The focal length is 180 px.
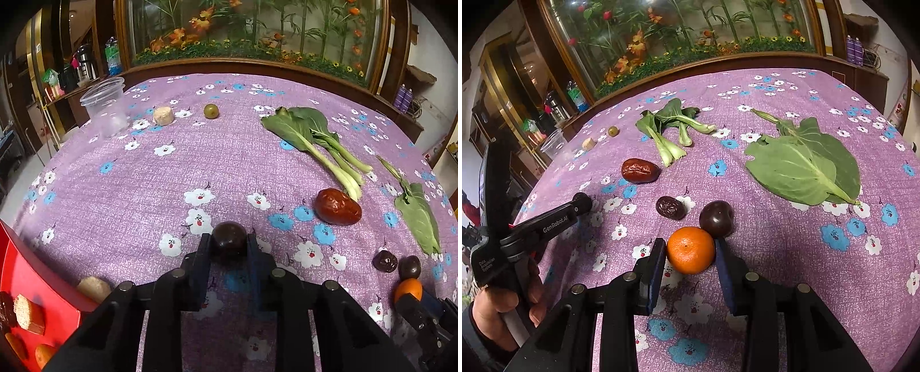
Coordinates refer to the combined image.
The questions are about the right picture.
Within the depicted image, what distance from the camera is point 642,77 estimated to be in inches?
40.11

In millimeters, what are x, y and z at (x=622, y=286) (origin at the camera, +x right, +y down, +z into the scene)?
(-30, 40, 69)

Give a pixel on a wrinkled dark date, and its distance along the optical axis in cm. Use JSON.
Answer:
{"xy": [670, 207], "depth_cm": 14.7}

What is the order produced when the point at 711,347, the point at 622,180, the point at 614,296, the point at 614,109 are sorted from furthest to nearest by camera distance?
the point at 614,109 → the point at 622,180 → the point at 711,347 → the point at 614,296

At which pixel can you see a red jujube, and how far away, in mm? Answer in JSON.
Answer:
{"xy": [640, 170], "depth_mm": 189}

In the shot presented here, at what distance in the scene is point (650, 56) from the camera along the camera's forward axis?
92.7 cm

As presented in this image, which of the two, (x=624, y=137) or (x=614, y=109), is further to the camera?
(x=614, y=109)

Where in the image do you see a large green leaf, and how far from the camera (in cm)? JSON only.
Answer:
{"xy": [806, 166], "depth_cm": 13.0}

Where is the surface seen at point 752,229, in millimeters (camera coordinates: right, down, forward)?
(49, 25, 126)

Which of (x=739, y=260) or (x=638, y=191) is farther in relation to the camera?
(x=638, y=191)

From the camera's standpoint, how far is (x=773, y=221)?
0.124m

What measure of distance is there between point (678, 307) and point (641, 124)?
28.8 centimetres

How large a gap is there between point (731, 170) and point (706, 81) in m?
0.373

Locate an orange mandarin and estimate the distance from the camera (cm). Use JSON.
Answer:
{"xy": [691, 249], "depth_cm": 10.8}

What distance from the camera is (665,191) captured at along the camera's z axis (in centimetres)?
18.2

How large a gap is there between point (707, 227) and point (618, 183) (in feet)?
0.491

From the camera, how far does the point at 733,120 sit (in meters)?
0.238

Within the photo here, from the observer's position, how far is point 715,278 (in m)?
0.113

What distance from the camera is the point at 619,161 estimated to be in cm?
26.2

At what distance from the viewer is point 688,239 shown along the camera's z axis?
0.363 feet

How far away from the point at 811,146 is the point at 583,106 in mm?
1596

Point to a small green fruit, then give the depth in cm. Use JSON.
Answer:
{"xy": [613, 131], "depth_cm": 34.3}
